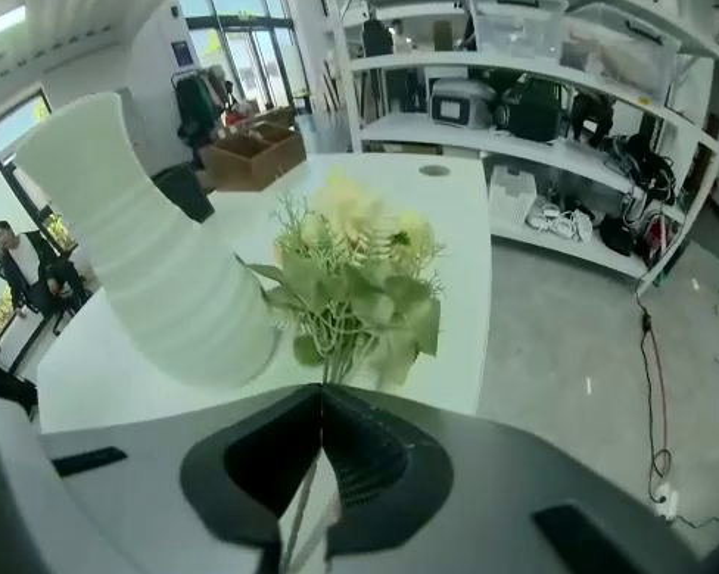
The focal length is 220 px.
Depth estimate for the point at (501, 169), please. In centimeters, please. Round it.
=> Depth: 116 cm.
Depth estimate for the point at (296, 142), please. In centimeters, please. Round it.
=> Depth: 46 cm.
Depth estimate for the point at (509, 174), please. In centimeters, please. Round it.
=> Depth: 117 cm.
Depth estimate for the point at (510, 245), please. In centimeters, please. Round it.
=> Depth: 129 cm.
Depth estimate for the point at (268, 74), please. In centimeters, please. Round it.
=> Depth: 336 cm.
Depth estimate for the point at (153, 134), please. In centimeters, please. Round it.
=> Depth: 183 cm.
